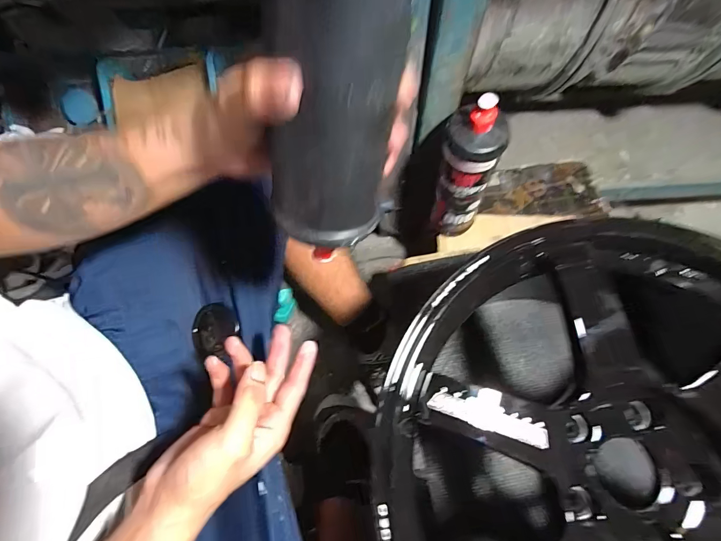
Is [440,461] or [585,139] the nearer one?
[440,461]

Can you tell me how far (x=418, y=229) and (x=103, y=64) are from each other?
0.70 metres

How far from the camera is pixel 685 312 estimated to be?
42.8cm

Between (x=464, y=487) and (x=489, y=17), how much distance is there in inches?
27.30

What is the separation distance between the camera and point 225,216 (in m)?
0.67

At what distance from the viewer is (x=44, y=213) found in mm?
306

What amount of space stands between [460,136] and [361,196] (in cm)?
29.0

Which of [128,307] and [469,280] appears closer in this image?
[469,280]

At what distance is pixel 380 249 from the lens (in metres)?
0.86

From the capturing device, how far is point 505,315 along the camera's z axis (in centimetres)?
60.7

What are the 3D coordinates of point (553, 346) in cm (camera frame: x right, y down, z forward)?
(30.0, 11.9, 58.6)

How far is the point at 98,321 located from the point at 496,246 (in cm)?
44.8

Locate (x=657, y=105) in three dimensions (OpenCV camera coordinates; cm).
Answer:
(76.8, -42.6, 97.2)

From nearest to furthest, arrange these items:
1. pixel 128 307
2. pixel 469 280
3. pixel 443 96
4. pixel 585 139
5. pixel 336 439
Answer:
1. pixel 469 280
2. pixel 128 307
3. pixel 443 96
4. pixel 336 439
5. pixel 585 139

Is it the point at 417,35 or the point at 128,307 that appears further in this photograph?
the point at 128,307

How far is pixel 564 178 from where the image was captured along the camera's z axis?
0.71 m

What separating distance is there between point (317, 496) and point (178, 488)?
352 millimetres

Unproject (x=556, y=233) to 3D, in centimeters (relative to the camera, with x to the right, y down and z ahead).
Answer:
(20.6, -3.9, 39.7)

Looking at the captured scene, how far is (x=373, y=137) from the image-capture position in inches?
8.34

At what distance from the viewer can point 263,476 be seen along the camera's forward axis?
38.2 centimetres

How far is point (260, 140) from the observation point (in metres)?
0.26

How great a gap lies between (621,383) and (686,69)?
0.65 meters

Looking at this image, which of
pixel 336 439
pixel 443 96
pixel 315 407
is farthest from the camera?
pixel 315 407
